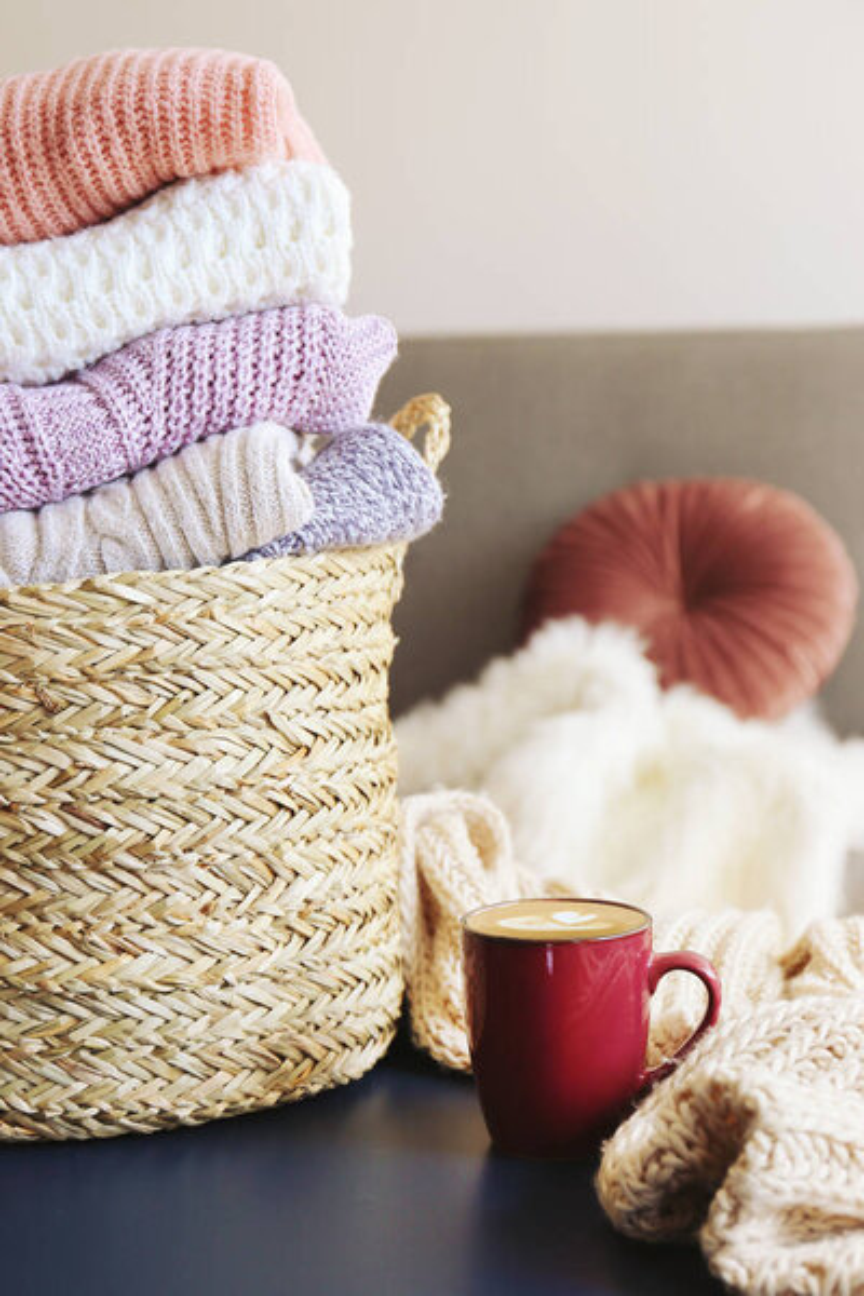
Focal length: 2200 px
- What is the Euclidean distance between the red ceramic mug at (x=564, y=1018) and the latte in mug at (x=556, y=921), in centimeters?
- 5.6 cm.
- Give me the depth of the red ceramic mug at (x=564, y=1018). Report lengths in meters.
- 0.974 m.
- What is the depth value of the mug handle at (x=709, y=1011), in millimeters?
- 1011 mm.
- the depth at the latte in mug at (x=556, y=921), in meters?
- 1.015 m.
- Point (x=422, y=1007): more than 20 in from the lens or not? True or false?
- True.
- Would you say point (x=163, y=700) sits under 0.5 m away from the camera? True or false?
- False.
